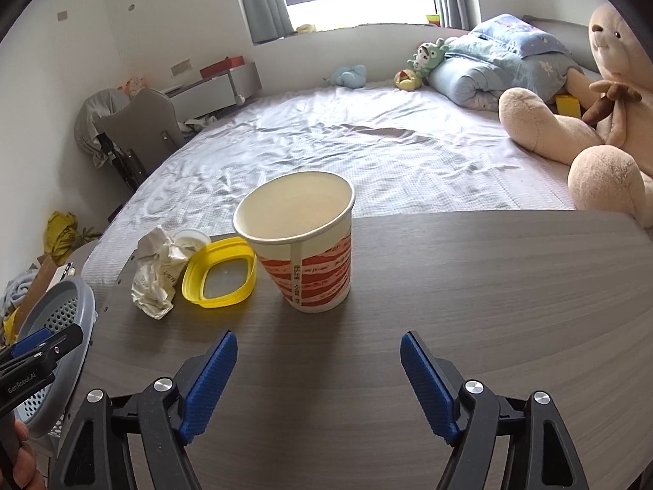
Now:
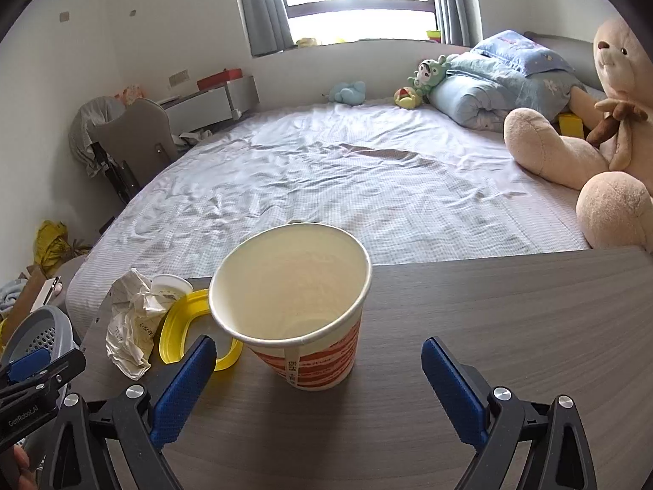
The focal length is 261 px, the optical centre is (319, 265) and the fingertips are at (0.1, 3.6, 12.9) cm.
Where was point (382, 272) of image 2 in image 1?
[375, 221]
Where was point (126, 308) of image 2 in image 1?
[151, 260]
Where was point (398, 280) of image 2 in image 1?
[389, 228]
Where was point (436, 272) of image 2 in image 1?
[421, 220]
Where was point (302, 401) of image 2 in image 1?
[306, 322]
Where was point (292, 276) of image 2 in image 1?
[296, 211]
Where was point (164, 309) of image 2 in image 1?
[186, 258]
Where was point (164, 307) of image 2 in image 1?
[186, 256]
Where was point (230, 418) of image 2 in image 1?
[244, 341]
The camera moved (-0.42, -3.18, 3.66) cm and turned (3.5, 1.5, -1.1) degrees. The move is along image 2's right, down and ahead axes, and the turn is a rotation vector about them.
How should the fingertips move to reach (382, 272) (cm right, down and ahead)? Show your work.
Match in image 1: (375, 221)
Lens distortion: small
With the camera's turn undone = (375, 221) rotated by (-3.5, -1.5, 1.1) degrees = (368, 238)
Parallax in y = 238 - 272 = -34 px
Pixels from centre = 238 - 265 = -27 px
Depth = (focal length × move down - pixels from centre × move ahead) / parallax = (261 × (-3.18) - (-27) × 3.66) / (-34) = (-829.98 - (-98.82)) / (-34) = -731.16 / (-34) = 21.5 cm
Right of the camera = (x - centre x) × depth / focal length = (382 - 319) × 21.5 / 261 = 5.2 cm
Down from the camera = (y - centre y) × depth / focal length = (272 - 265) × 21.5 / 261 = 0.6 cm
From the fingertips = (right, down, depth) - fingertips = (5.2, 0.6, 21.5) - (0.1, 3.6, 12.9) = (5.1, -3.0, 8.6) cm
Between the fingers? no
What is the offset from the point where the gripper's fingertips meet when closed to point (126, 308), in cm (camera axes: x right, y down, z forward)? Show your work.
Match in image 1: (151, 260)
Lens distortion: too large to triangulate
Estimated depth ≈ 17.3 cm
Right of the camera ≈ -16.2 cm
Down from the camera ≈ 3.6 cm
From the fingertips = (right, down, depth) - fingertips = (-16.2, 3.6, 17.3) - (0.1, 3.6, 12.9) = (-16.3, 0.0, 4.4) cm
Between the fingers? no
